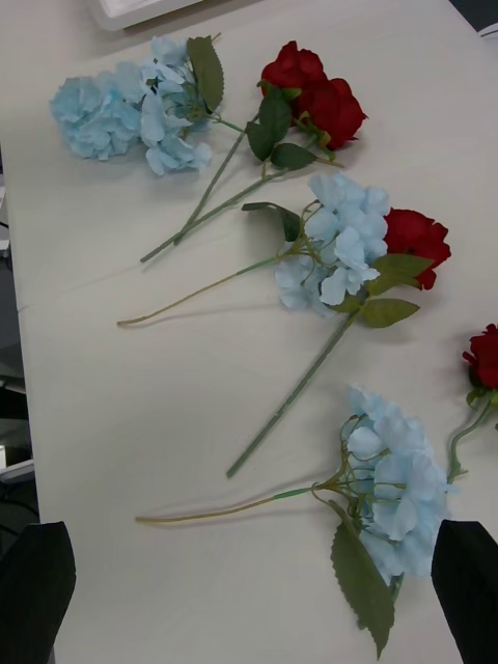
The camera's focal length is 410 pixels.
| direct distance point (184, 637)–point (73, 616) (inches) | 4.3 |
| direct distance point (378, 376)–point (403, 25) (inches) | 21.9 |
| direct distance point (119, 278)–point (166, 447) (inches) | 8.6 |
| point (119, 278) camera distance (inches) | 20.0 |
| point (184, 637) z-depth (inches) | 14.2 |
